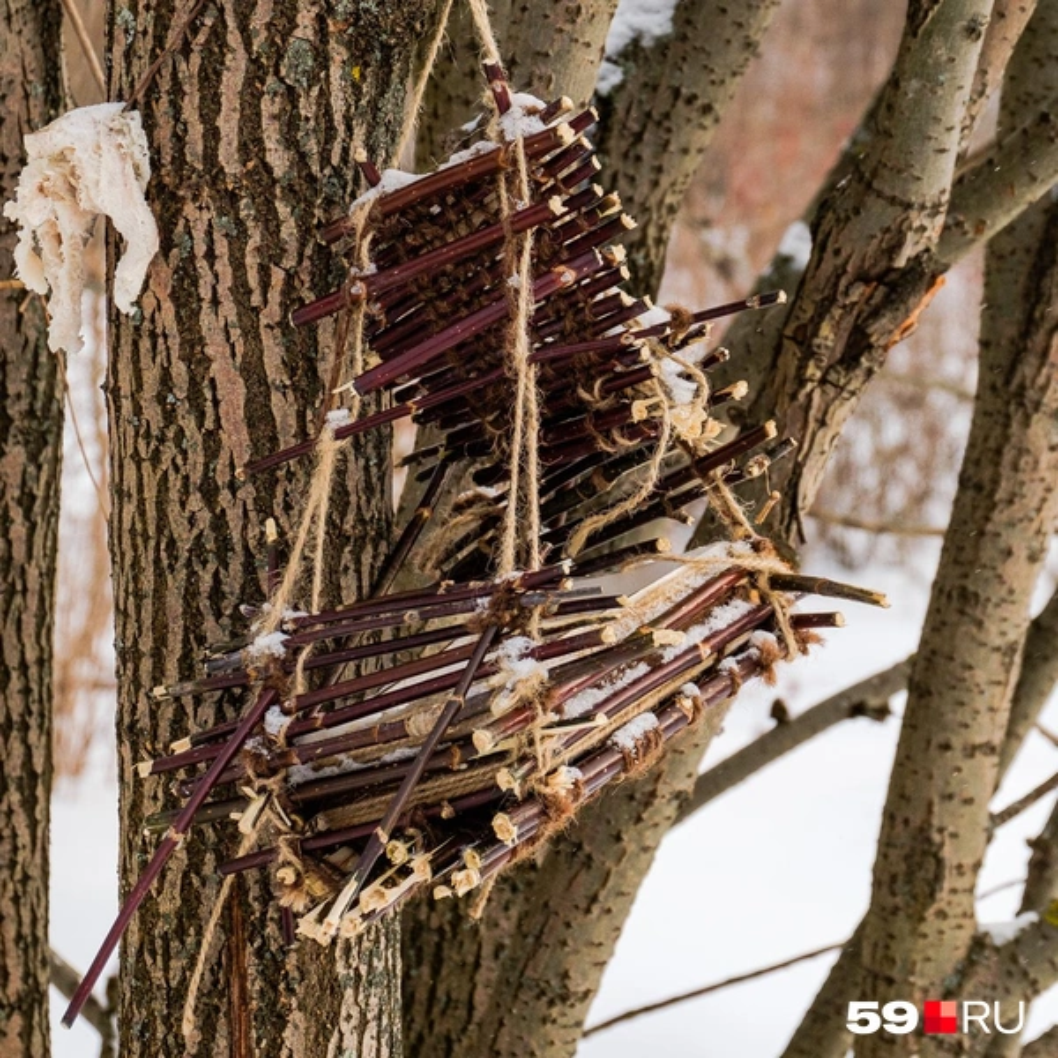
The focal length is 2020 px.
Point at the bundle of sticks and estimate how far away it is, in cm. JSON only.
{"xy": [484, 640], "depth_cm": 80.0}
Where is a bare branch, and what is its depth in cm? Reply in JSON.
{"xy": [707, 988], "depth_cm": 124.6}
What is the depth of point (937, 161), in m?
1.03
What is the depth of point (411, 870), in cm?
82.0
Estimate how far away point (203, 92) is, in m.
0.87
